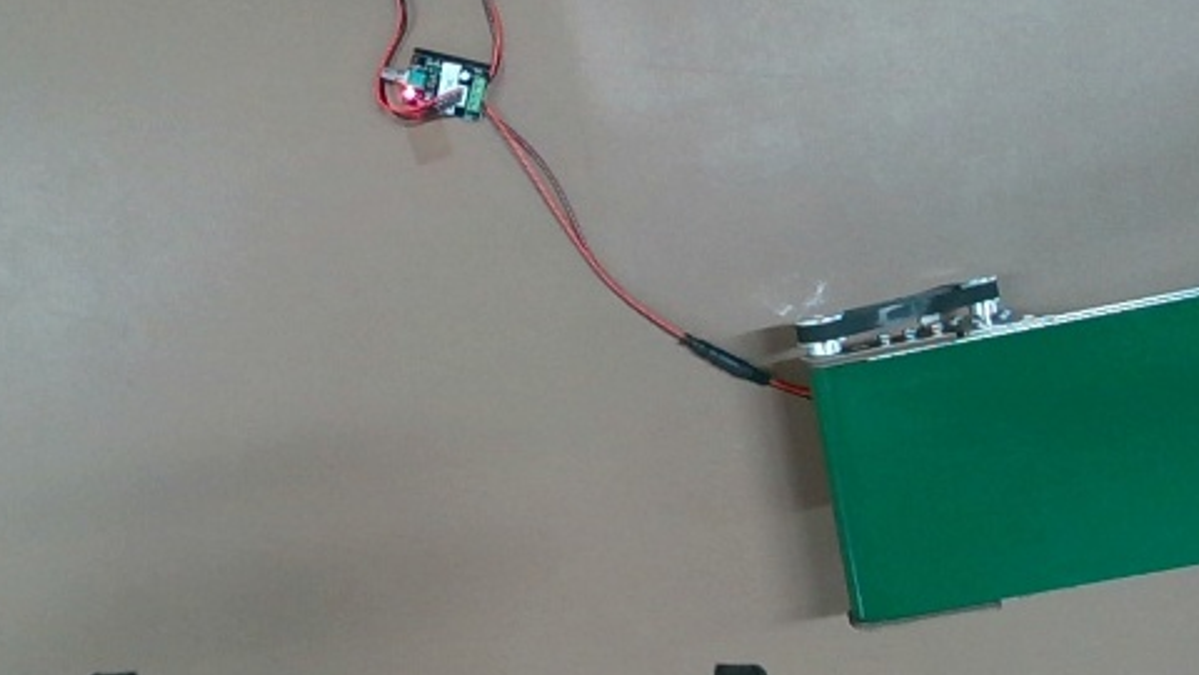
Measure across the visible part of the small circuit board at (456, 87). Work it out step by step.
Real size ≈ 5.1 cm
Edges: (405, 75), (485, 94)
Size in the image = √((485 − 405)² + (94 − 75)²) = 82 px
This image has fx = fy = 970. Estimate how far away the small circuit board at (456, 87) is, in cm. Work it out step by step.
Distance = focal length × real size / size in the image = 970 × 5.1 / 82 = 60.3 cm
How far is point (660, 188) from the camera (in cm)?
60.0
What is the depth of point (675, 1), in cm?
58.8
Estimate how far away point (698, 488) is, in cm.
61.6
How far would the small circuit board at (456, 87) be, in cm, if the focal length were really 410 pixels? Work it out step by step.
Distance = focal length × real size / size in the image = 410 × 5.1 / 82 = 25.5 cm
